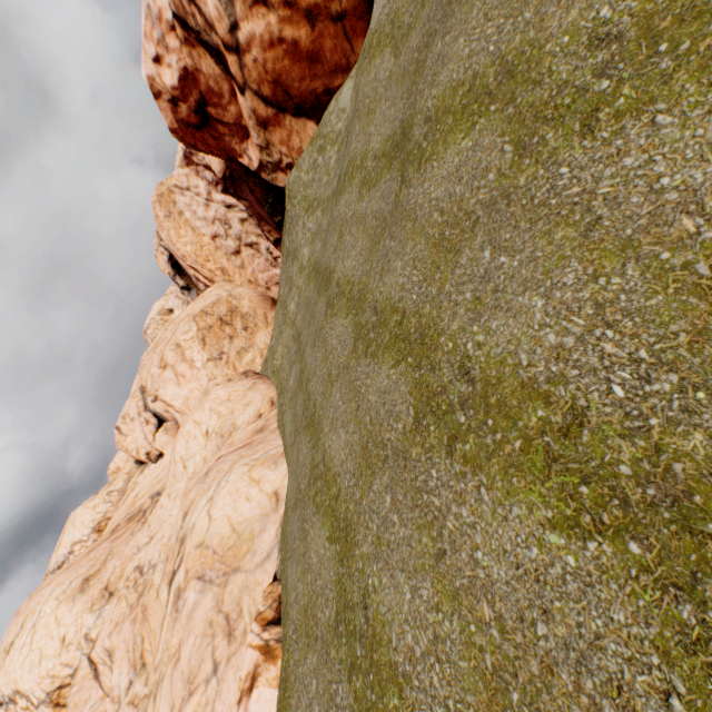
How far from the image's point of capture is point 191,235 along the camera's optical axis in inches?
2422

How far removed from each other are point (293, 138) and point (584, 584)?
23708 millimetres

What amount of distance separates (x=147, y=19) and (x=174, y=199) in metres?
45.0

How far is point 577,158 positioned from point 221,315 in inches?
1109

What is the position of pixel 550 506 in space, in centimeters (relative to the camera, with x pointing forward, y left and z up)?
(257, -140, -109)

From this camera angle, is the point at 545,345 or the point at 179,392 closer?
the point at 545,345

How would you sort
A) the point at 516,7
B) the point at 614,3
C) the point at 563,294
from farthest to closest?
the point at 516,7 → the point at 614,3 → the point at 563,294

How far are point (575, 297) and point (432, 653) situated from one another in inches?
129

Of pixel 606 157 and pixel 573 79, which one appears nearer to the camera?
pixel 606 157

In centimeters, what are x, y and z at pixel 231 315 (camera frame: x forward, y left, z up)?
(2862, 997, 327)

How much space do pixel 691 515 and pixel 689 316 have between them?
3.69 ft

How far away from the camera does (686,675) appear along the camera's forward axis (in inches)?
69.7

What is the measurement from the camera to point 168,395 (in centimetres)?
3095

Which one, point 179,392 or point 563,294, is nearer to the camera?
point 563,294

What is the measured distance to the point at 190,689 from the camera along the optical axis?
8.74 metres

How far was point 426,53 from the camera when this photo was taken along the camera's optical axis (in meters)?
6.38

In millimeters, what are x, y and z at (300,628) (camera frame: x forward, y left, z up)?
(5992, 927, -4578)

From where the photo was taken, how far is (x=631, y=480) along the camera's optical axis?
2213mm

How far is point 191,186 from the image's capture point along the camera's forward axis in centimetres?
5581

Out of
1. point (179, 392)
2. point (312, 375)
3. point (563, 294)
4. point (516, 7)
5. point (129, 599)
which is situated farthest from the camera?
point (179, 392)

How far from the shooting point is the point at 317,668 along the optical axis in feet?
16.7

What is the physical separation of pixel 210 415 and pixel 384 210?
51.2 ft

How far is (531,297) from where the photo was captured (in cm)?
309
